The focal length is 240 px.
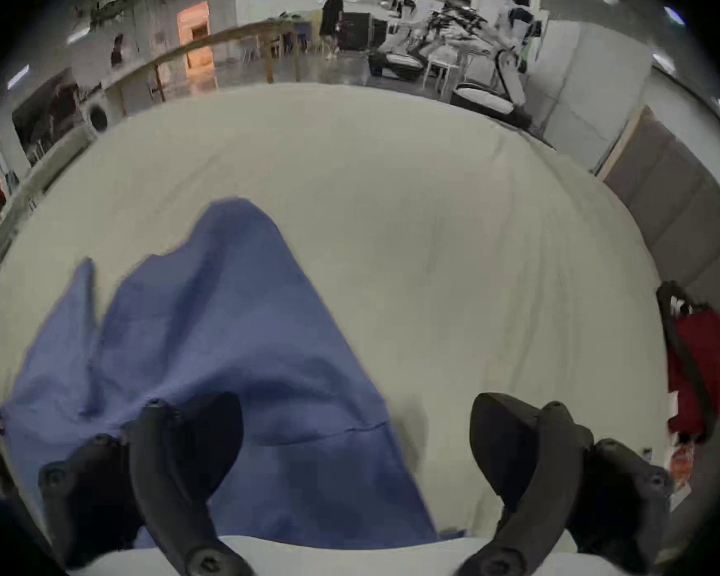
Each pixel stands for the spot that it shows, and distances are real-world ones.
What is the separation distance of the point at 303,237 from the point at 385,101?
1.443 feet

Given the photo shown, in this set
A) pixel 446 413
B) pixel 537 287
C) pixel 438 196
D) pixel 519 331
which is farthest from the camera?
pixel 438 196

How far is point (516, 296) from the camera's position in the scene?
0.165m

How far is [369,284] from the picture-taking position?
0.515 ft

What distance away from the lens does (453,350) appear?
0.138m

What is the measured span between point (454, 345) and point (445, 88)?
3.037 m

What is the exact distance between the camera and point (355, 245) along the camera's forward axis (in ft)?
0.568

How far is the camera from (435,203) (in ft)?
0.695

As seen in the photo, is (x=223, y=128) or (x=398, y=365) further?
(x=223, y=128)

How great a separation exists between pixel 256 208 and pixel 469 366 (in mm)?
206

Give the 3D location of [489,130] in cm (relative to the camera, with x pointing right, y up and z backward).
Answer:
(28.7, 34.9, -39.4)

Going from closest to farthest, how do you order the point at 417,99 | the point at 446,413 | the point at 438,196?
1. the point at 446,413
2. the point at 438,196
3. the point at 417,99

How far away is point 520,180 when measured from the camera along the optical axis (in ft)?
0.906

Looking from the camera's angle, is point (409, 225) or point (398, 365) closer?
point (398, 365)

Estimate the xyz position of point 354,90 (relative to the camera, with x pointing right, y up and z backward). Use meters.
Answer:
(-0.012, 0.473, -0.436)

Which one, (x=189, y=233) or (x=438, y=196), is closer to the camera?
(x=189, y=233)

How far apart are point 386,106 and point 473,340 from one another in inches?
18.07

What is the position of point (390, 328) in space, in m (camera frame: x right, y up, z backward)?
(0.019, -0.025, -0.142)

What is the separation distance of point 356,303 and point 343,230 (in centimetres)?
6.3

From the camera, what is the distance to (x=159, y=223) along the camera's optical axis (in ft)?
0.557

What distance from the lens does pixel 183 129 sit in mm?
301

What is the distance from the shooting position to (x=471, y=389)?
0.413 ft

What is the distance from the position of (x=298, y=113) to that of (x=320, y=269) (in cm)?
33.3
